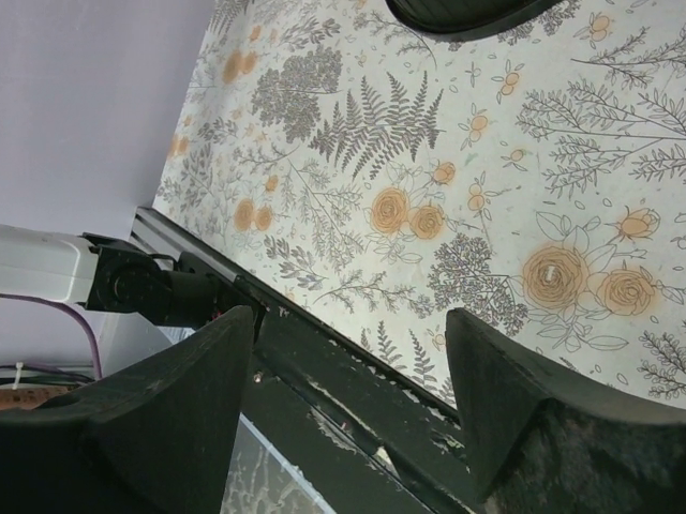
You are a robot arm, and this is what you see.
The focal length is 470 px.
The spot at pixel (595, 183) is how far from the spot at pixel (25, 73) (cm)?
69.5 cm or so.
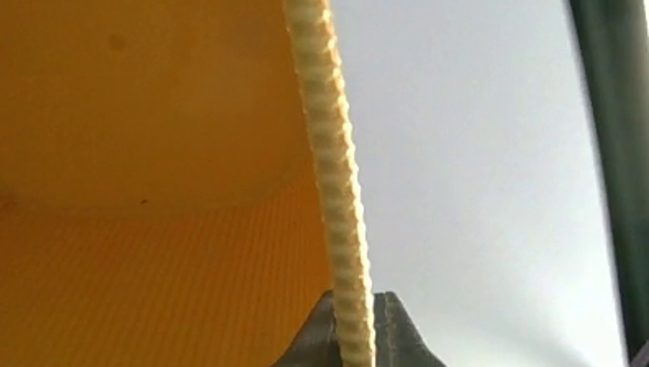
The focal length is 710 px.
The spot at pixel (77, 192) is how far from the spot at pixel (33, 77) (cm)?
4.2 cm or so.
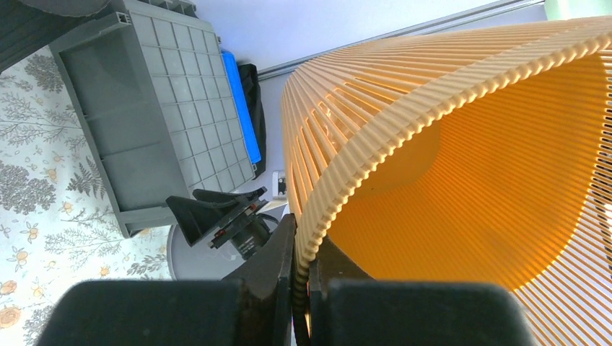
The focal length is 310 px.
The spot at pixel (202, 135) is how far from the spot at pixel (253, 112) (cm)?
40.8 cm or so.
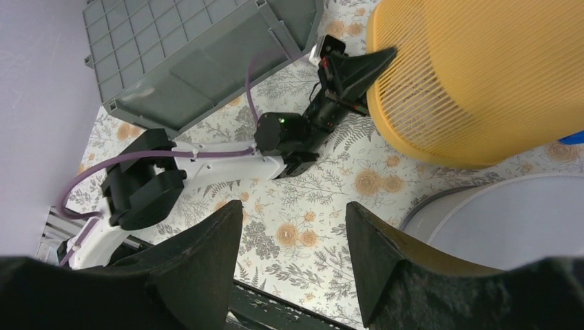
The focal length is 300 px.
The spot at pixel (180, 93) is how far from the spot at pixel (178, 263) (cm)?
56.6 cm or so.
